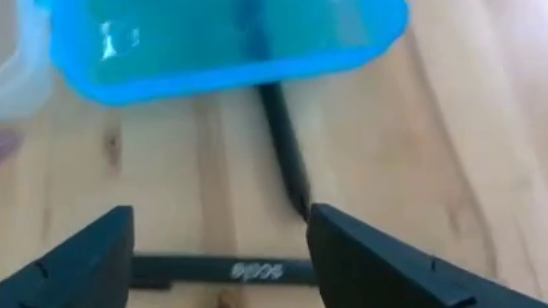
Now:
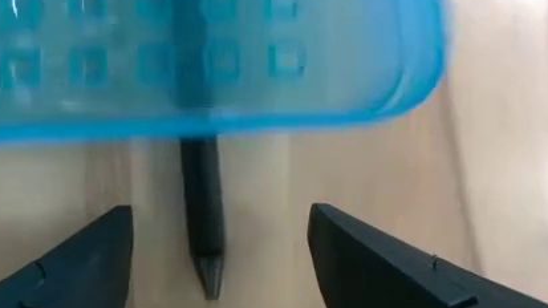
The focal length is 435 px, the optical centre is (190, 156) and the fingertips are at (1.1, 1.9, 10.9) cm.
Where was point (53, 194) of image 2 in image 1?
[179, 160]
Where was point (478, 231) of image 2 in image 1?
[464, 171]
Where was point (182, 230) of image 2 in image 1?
[275, 170]
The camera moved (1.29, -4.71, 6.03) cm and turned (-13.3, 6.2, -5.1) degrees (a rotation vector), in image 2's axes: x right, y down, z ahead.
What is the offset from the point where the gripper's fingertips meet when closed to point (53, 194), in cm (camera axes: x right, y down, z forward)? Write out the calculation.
Same point in image 1: (179, 160)
Lens distortion: small
With the camera's turn undone = (179, 160) rotated by (13.3, -6.2, 5.1) degrees = (135, 54)
Shift in y = 54 − 194 = -140 px
Pixels from centre = 54 − 156 = -102 px
Depth = (focal length × move down − pixels from centre × move ahead) ÷ shift = (435 × (-4.71) − (-102) × 6.03) ÷ (-140) = (-2048.85 − (-615.06)) ÷ (-140) = -1433.79 ÷ (-140) = 10.2 cm
Right of the camera = (x − centre x) × depth ÷ focal length = (53 − 190) × 10.2 ÷ 435 = -3.2 cm
Down from the camera = (y − centre y) × depth ÷ focal length = (194 − 156) × 10.2 ÷ 435 = 0.9 cm
From the fingertips = (right, down, depth) − fingertips = (-3.2, 0.9, 10.2) − (1.1, 1.9, 10.9) = (-4.3, -1.0, -0.7) cm
If I closed now, would that point be between the fingertips? maybe
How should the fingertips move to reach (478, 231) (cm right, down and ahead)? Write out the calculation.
Same point in image 1: (464, 171)
Lens distortion: small
With the camera's turn undone = (464, 171) rotated by (13.3, -6.2, 5.1) degrees = (407, 92)
Shift in y = 92 − 231 = -139 px
Pixels from centre = 92 − 156 = -64 px
Depth = (focal length × move down − pixels from centre × move ahead) ÷ shift = (435 × (-4.71) − (-64) × 6.03) ÷ (-139) = (-2048.85 − (-385.92)) ÷ (-139) = -1662.93 ÷ (-139) = 12.0 cm
Right of the camera = (x − centre x) × depth ÷ focal length = (478 − 190) × 12.0 ÷ 435 = 7.9 cm
Down from the camera = (y − centre y) × depth ÷ focal length = (231 − 156) × 12.0 ÷ 435 = 2.1 cm
From the fingertips = (right, down, depth) − fingertips = (7.9, 2.1, 12.0) − (1.1, 1.9, 10.9) = (6.8, 0.2, 1.1) cm
If I closed now, would that point be between the fingertips? no
